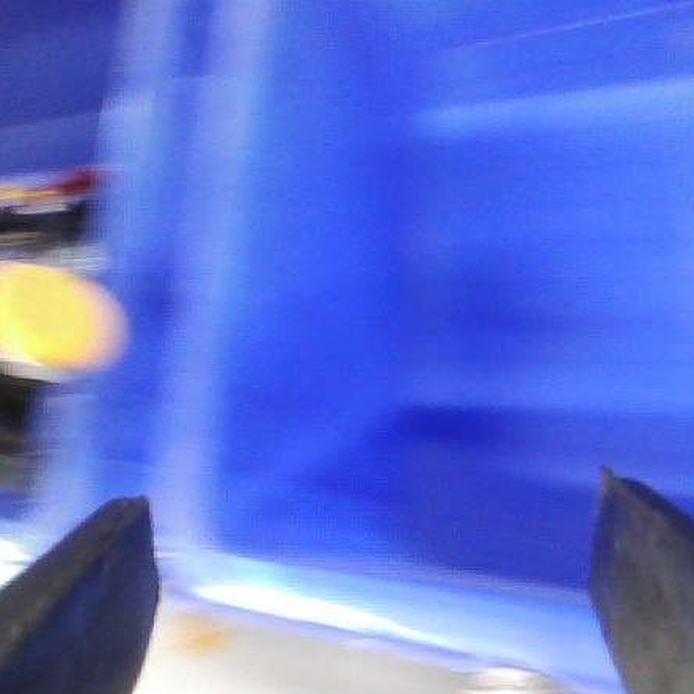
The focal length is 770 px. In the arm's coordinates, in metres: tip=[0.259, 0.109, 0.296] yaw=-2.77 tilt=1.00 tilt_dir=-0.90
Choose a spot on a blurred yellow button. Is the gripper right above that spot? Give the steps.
Blurred yellow button: at (33, 316)
Going straight down, the gripper lands at: (555, 660)
Offset right in the picture ≈ -0.117 m
Offset up in the picture ≈ 0.092 m
Picture right, in the arm's axes = (cos(yaw), sin(yaw)) = (cos(-2.77), sin(-2.77)) = (-0.932, -0.363)
Picture up, in the arm's axes = (-sin(yaw), cos(yaw)) = (0.363, -0.932)
Move = offset right × picture right + offset up × picture up = -0.117 × (-0.932, -0.363) + 0.092 × (0.363, -0.932) = (0.142, -0.043) m
Goal = tip + move = (0.259, 0.109) + (0.142, -0.043) = (0.401, 0.066) m
Distance to move = √(0.142² + (-0.043)²) = 0.148 m
Lined up (within 0.02 m)? 0.148 ≥ 0.02, so no
